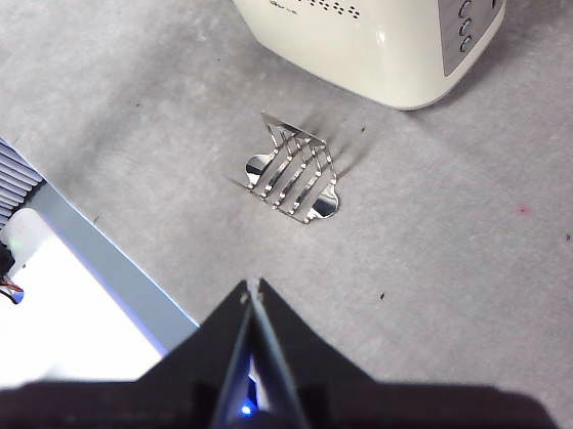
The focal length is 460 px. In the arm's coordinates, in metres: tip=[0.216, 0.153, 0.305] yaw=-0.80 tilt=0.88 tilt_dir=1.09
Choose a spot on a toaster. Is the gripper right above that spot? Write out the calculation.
Toaster: at (390, 29)
Going straight down, the gripper lands at: (378, 390)
Error right in the image ≈ 0.048 m
Error up in the image ≈ 0.227 m
Image right, in the arm's axes = (cos(yaw), sin(yaw)) = (cos(-0.80), sin(-0.80)) = (0.697, -0.717)
Image up, in the arm's axes = (-sin(yaw), cos(yaw)) = (0.717, 0.697)
Move = error right × image right + error up × image up = 0.048 × (0.697, -0.717) + 0.227 × (0.717, 0.697) = (0.196, 0.124) m
New position = tip + move = (0.216, 0.153) + (0.196, 0.124) = (0.412, 0.277) m
Length of the move = √(0.196² + 0.124²) = 0.232 m
Lined up (within 0.02 m)? 0.232 ≥ 0.02, so no
